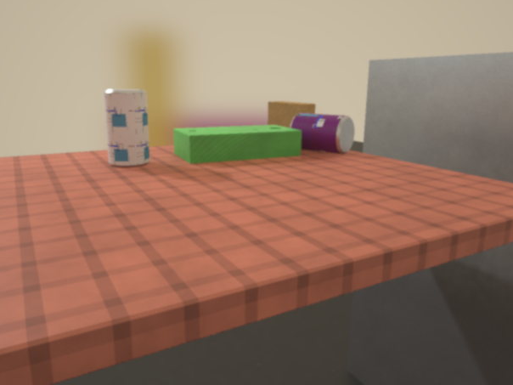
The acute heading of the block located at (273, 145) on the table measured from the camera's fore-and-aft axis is 65 deg.
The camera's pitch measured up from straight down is 75 deg.
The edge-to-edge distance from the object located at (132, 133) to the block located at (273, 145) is 2.4 inches.
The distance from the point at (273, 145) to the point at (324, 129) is 4.2 inches.
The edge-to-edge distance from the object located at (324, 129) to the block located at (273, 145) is 0.3 inches.
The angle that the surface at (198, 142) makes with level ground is 90 deg.
